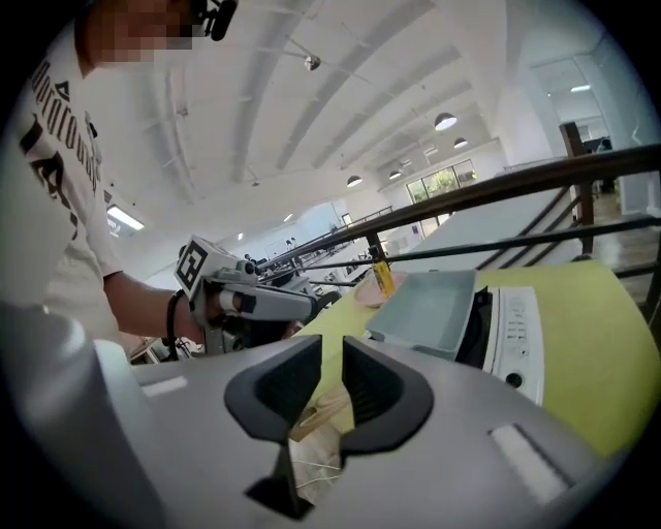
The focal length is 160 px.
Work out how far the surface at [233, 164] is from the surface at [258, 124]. 127 centimetres.
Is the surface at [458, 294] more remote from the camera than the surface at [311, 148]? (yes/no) No.
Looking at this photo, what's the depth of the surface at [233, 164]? 315 centimetres.
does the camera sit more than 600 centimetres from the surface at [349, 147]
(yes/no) No.
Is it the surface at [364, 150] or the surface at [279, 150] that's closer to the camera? The surface at [279, 150].
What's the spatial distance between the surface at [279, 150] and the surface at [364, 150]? 300 centimetres.
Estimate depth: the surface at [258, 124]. 241 centimetres.
